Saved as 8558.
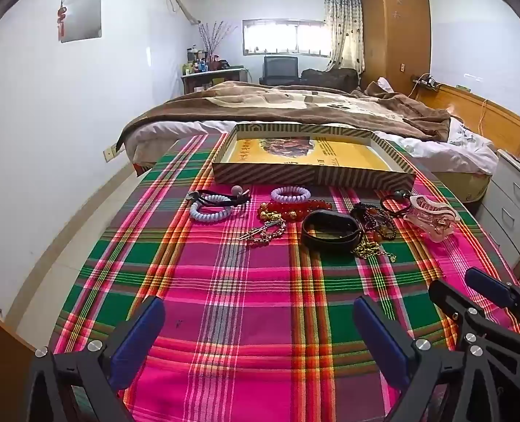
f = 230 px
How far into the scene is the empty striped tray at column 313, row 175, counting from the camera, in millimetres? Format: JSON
{"estimate_mm": 315}

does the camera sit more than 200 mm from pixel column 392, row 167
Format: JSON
{"estimate": true}

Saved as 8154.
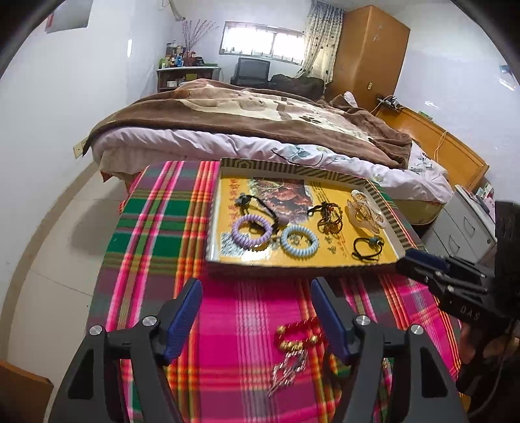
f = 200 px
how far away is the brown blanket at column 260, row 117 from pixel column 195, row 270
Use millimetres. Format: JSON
{"estimate_mm": 858}

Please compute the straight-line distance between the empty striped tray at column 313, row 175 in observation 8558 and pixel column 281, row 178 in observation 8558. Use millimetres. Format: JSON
{"estimate_mm": 47}

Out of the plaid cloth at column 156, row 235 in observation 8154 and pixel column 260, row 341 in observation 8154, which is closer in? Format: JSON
{"estimate": "pixel column 260, row 341 in observation 8154"}

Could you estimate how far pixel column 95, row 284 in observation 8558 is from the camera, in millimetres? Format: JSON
{"estimate_mm": 184}

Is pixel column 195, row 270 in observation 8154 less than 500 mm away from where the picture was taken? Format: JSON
{"estimate": true}

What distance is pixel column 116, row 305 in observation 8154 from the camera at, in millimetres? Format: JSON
{"estimate_mm": 171}

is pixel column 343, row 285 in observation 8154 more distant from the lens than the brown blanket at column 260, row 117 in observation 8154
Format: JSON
{"estimate": false}

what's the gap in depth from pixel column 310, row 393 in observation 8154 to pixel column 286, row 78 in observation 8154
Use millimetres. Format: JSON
{"estimate_mm": 1808}

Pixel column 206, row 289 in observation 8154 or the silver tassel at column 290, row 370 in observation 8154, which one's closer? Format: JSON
{"estimate": "silver tassel at column 290, row 370 in observation 8154"}

